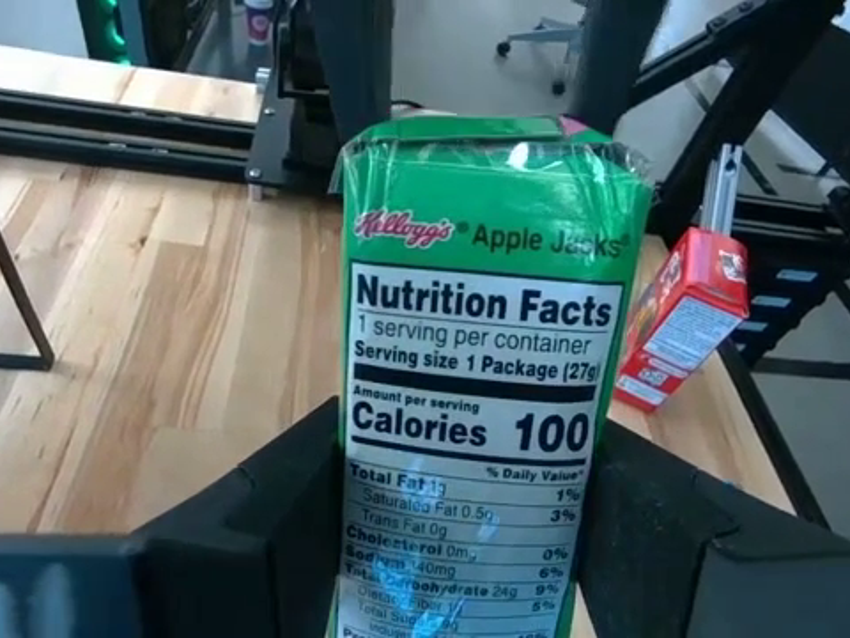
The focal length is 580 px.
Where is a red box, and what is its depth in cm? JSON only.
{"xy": [693, 307], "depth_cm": 36.6}
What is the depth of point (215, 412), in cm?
38.0
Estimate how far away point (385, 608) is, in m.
0.088
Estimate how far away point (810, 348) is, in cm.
180.7
